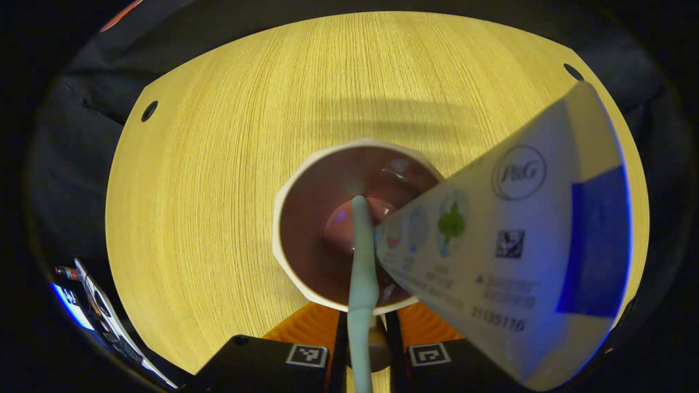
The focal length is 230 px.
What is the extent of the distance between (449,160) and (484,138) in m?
0.065

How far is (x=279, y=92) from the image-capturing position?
0.277 m

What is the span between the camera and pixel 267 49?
0.293m

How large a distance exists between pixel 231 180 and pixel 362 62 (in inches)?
10.24

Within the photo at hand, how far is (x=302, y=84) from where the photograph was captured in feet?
0.892

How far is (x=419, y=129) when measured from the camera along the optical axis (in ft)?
0.813

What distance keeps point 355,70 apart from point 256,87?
0.153 m

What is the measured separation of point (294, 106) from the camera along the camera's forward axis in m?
0.271

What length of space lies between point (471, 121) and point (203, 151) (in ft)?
1.270

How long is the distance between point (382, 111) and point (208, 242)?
1.029 feet

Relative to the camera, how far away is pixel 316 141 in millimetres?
263

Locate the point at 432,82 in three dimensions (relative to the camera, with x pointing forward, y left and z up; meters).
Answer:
(0.251, -0.109, 0.177)

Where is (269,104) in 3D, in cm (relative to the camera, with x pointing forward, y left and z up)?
(27.8, 11.6, 14.8)

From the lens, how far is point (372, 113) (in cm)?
25.7

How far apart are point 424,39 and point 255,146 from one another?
32.1 cm

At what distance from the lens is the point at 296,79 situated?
274 millimetres

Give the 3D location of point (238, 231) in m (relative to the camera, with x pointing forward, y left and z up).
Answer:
(0.267, 0.148, -0.052)

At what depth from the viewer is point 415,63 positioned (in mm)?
256
